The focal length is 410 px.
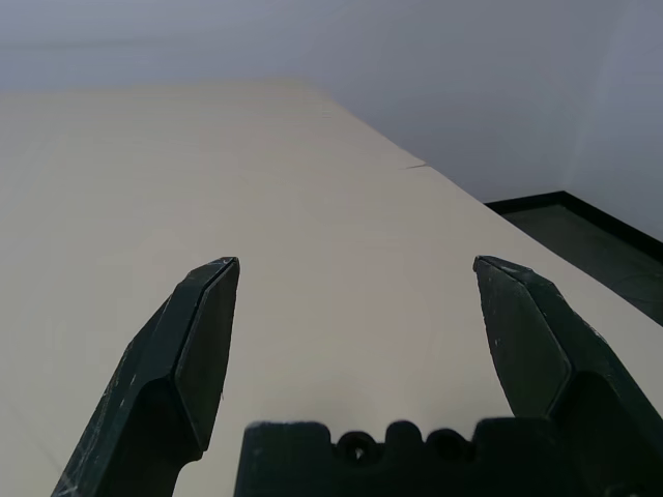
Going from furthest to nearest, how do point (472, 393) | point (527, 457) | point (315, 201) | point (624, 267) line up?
point (624, 267) > point (315, 201) > point (472, 393) > point (527, 457)

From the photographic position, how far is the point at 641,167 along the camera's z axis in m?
1.368

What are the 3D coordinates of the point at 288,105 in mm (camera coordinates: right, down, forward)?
(-65, -250, 716)

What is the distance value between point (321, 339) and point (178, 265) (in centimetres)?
13.1

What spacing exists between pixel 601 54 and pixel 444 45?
0.615m

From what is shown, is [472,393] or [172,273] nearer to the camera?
[472,393]

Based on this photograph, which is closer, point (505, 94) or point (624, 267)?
point (505, 94)

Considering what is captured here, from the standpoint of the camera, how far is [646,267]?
56.98 inches

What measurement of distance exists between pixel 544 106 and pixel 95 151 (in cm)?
132.9

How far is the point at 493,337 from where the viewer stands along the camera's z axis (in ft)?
0.348

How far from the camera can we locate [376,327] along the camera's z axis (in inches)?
9.77

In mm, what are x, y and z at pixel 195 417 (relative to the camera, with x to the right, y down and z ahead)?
(-26, 34, 82)

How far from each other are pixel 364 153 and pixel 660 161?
133.5cm

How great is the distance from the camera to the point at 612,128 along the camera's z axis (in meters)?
1.400

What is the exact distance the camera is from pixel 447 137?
1238 mm

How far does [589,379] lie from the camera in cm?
7.3

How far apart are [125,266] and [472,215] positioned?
294 mm

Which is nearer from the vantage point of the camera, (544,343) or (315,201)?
(544,343)

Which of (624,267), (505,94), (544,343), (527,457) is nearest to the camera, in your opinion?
(527,457)

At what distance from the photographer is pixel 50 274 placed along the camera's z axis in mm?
293

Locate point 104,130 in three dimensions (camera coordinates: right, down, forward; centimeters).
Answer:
(-32.2, -16.9, 58.9)

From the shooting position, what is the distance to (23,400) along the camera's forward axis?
204 millimetres

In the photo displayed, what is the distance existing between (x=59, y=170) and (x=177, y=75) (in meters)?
0.482
